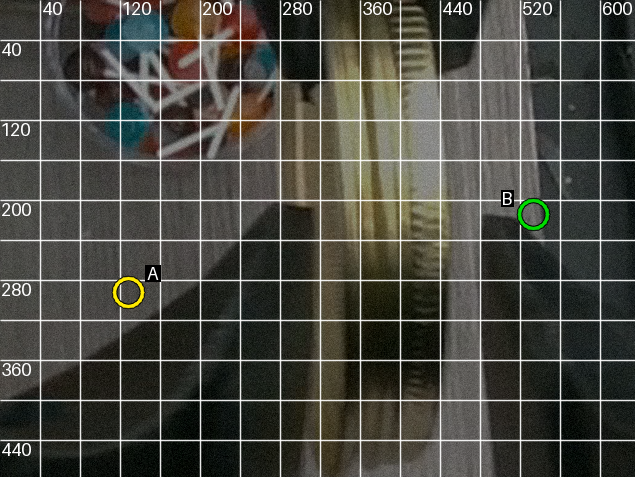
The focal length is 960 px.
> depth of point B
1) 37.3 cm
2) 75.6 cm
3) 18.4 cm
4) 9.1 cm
1
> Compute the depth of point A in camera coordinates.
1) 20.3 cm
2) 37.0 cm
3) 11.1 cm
2
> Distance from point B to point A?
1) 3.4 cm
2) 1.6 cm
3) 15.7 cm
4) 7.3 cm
3
